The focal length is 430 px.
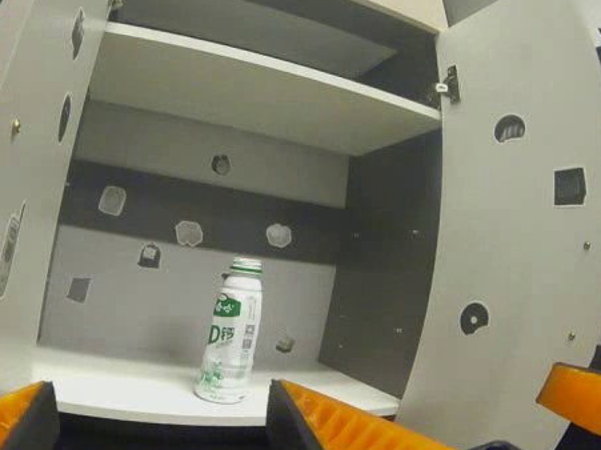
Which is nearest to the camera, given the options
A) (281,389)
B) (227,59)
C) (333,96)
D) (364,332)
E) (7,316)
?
(281,389)

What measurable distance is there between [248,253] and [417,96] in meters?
0.396

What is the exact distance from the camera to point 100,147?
591mm

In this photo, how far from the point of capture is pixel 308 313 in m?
0.757

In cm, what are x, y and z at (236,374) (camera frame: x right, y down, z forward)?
(-6.4, 20.0, 47.0)

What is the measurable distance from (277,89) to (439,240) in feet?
1.005

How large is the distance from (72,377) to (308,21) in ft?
2.164

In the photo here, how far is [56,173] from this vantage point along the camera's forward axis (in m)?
0.289

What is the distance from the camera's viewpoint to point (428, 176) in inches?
23.61

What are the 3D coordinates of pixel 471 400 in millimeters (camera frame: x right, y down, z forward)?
(213, 226, 430)

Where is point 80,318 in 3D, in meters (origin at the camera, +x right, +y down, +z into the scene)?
(-0.327, 0.174, 0.580)

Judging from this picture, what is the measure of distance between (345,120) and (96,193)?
0.398m

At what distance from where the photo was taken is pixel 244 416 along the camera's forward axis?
0.440 metres

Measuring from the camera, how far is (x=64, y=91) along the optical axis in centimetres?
24.6

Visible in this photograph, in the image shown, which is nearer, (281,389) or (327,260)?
(281,389)

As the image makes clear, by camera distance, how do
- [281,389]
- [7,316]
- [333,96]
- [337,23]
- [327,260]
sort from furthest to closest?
1. [327,260]
2. [337,23]
3. [333,96]
4. [7,316]
5. [281,389]

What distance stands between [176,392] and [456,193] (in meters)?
0.448

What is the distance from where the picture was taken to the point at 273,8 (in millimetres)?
566

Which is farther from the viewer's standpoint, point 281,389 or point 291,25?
point 291,25

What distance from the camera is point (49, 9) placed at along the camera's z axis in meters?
0.154

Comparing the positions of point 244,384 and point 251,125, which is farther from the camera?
point 251,125

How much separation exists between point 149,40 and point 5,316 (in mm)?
360

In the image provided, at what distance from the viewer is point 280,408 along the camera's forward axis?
0.145m
